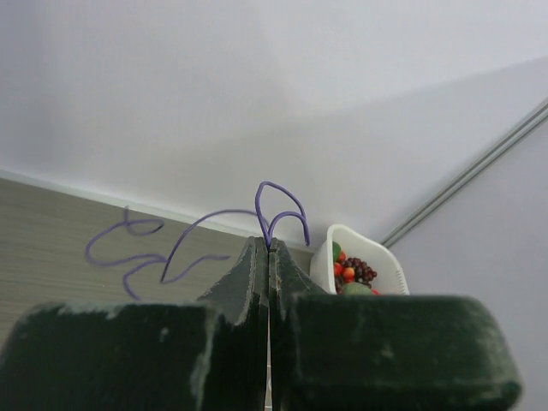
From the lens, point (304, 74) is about 70 cm away.
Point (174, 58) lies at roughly 64 cm from the camera.
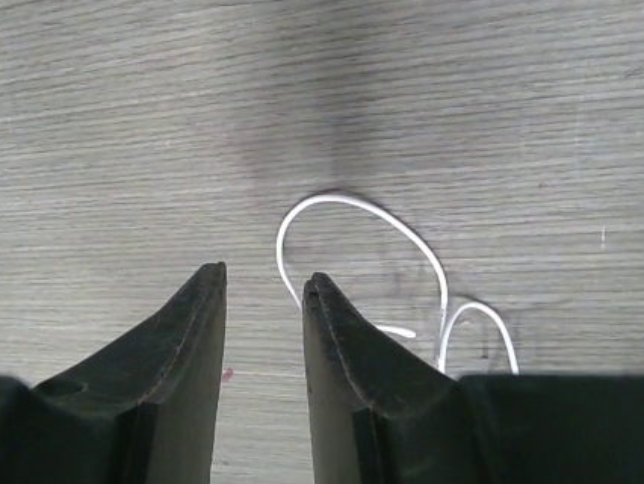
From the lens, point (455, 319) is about 20 cm away.
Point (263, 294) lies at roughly 20 cm from the camera.
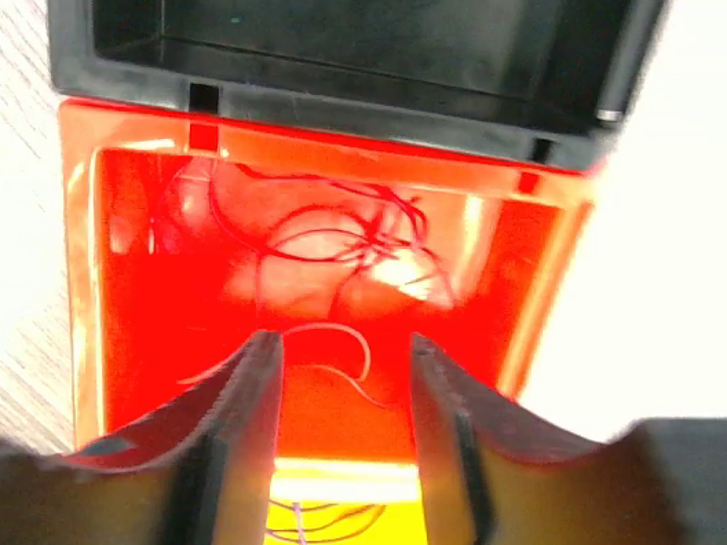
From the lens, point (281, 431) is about 20 cm away.
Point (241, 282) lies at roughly 24 cm from the camera.
